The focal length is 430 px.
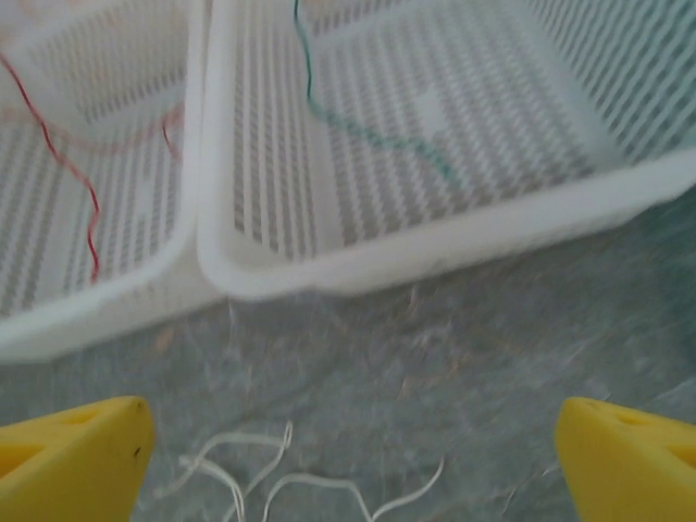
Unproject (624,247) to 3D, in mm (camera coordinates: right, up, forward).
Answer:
(159, 6, 246)

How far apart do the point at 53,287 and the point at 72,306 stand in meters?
0.204

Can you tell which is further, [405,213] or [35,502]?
[405,213]

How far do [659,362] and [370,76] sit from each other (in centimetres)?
30.1

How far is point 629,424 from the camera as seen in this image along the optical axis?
0.076 m

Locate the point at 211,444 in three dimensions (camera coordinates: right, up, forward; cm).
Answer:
(-9.2, -12.2, 27.5)

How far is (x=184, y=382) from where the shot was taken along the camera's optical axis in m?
0.303

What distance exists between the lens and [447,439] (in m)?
0.232

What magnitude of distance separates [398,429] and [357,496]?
0.139 ft

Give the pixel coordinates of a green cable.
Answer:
(370, 136)

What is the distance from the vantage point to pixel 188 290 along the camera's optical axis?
27.5 cm

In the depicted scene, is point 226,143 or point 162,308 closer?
point 226,143

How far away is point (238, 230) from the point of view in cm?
22.6

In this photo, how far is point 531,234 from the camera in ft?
0.528

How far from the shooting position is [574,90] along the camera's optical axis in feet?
0.956

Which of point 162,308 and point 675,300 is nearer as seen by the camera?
point 675,300

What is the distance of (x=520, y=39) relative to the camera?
1.105 ft

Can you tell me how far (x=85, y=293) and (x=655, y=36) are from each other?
0.324 meters

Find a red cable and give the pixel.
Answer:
(65,163)
